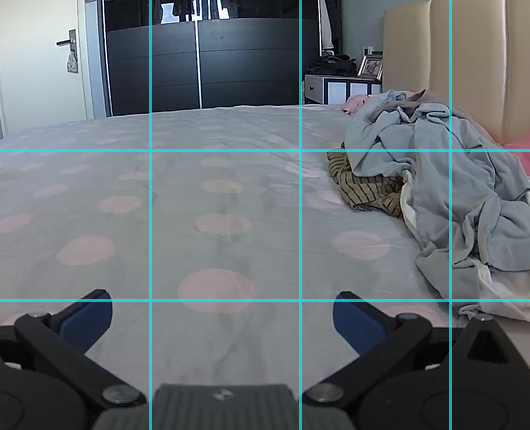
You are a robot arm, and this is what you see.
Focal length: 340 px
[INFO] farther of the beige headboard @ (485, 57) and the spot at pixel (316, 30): the spot at pixel (316, 30)
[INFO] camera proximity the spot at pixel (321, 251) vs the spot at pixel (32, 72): the spot at pixel (321, 251)
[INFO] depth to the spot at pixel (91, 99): 7.5 feet
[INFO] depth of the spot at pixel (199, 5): 7.1 feet
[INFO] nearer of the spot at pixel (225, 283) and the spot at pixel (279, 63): the spot at pixel (225, 283)
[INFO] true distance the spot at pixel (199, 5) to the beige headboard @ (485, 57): 6.6 feet
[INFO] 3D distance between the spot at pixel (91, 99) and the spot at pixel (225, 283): 8.2 feet
